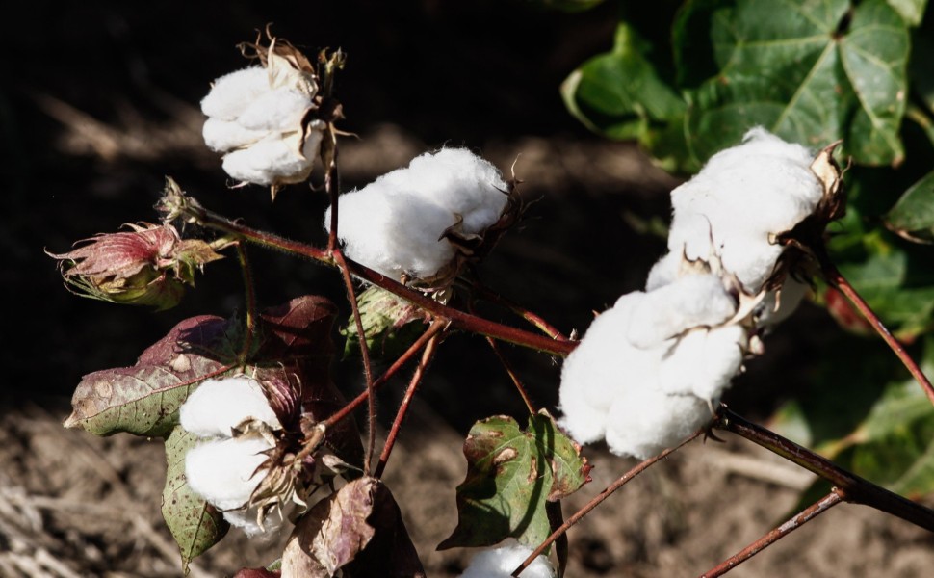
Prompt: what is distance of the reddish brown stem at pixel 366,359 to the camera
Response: 17.1in

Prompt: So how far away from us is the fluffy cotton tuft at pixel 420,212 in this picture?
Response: 18.5in

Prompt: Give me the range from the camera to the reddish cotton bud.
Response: 17.1in

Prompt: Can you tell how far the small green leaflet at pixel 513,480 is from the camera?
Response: 18.8in

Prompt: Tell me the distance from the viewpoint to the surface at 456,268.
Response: 18.8in

